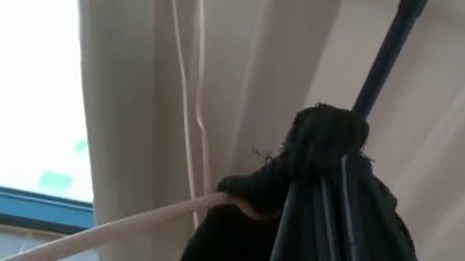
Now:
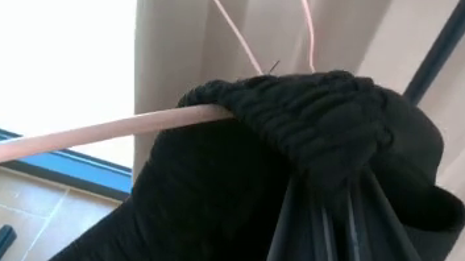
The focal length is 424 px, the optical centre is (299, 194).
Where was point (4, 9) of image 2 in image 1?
out of view
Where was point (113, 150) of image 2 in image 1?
[73, 188]
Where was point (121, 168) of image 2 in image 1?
[82, 204]
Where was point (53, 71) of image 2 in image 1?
[2, 115]
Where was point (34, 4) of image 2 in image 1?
out of view
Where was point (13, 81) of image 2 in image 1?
out of view
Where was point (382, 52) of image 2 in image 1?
[327, 75]
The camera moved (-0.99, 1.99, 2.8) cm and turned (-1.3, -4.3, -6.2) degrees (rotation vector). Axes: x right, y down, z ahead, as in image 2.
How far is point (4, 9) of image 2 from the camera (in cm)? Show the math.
Match in image 1: out of view, so can't triangulate
Estimated depth ≈ 109.9 cm
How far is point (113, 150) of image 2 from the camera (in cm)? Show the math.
Match in image 1: (73, 188)
Lens distortion: small
With the camera's turn undone = (73, 188) rotated by (1.3, 4.3, 6.2) degrees = (114, 157)
Parallax in y = 157 − 150 = 7 px, too small to triangulate
Estimated depth ≈ 141.2 cm
